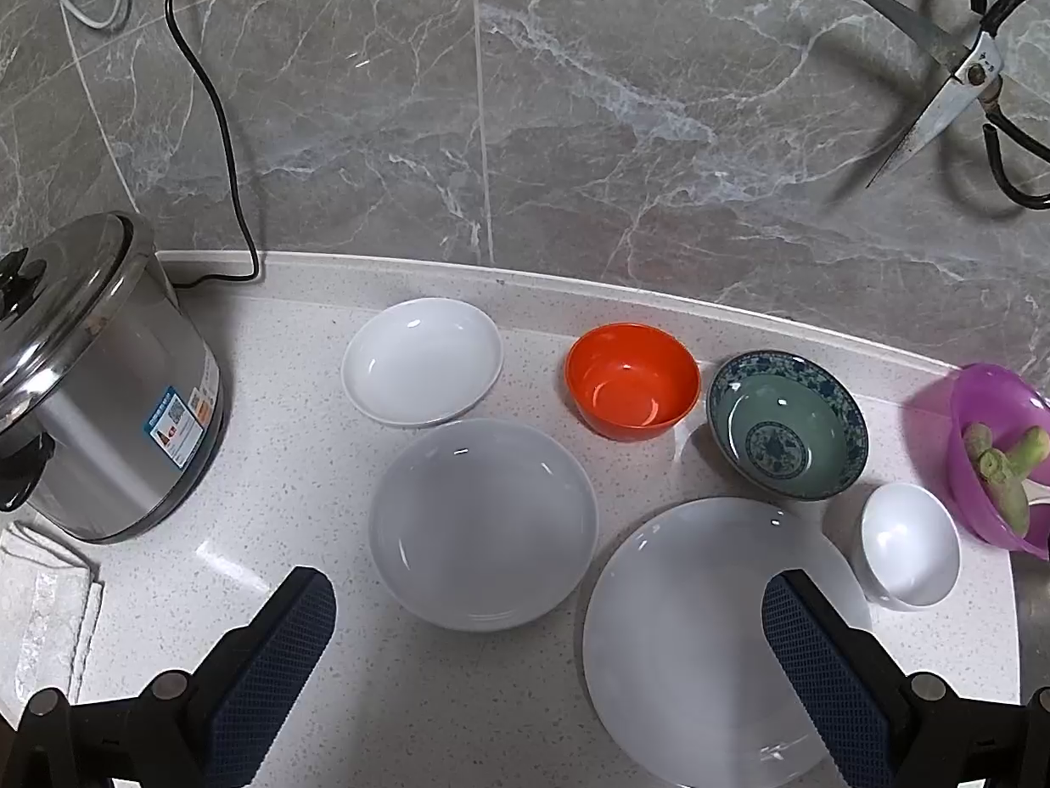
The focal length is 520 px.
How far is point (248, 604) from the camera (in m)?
0.349
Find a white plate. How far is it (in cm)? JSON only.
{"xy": [688, 683], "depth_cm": 33.2}
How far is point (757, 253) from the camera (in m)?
0.403
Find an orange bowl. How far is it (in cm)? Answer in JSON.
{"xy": [631, 381], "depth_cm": 46.6}
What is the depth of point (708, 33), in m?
0.261
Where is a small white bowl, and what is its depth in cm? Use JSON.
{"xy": [424, 357], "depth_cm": 49.1}
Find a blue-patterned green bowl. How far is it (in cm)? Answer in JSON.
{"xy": [783, 419], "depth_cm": 45.2}
